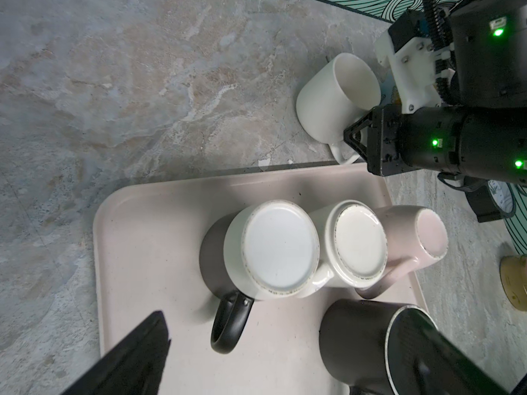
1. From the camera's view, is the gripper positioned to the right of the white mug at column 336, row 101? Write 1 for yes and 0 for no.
0
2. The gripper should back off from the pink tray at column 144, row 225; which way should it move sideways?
right
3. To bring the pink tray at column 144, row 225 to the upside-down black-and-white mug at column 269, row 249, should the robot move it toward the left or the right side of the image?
right
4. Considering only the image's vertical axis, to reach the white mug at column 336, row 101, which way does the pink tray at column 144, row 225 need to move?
up
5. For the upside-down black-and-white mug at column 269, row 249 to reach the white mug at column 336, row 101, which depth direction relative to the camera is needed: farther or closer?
farther
